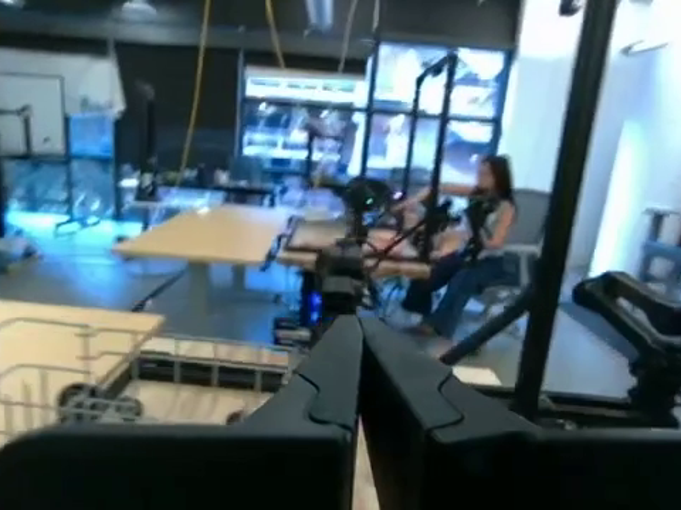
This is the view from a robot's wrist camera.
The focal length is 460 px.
**Question:** How far back from the lens is the surface at (205, 301) in centimetres? Just the number.
**Answer:** 312

**Question:** From the camera's point of view, is the surface at (199, 157) or the surface at (54, 353) farther away?
**Answer:** surface at (199, 157)

**Question:** What distance is the surface at (353, 101) from the camera at in centimetres? Just the number.
**Answer:** 395

**Question:** camera to the surface at (222, 142) distance pls
(in centimetres) Just the number.
**Answer:** 400

**Question:** Give me the range from the camera to the surface at (341, 108). (in centimetres) Just the number.
**Answer:** 390

